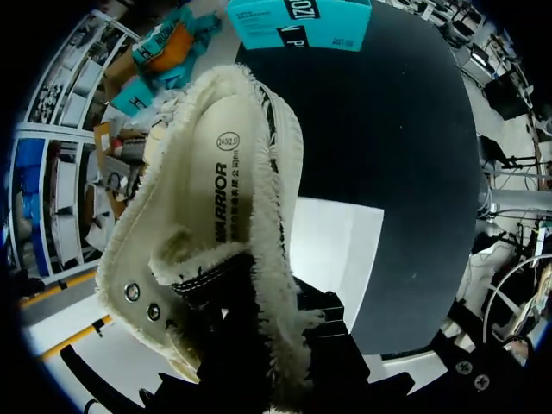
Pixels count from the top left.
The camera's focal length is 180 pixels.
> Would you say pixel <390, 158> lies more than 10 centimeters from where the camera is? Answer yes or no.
yes
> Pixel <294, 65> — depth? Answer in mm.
315 millimeters
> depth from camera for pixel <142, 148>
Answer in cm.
105.6 centimeters
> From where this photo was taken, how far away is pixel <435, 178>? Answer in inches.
11.3 inches
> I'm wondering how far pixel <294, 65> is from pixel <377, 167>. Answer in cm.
29.1 centimeters
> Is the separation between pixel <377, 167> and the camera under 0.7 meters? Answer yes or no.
yes
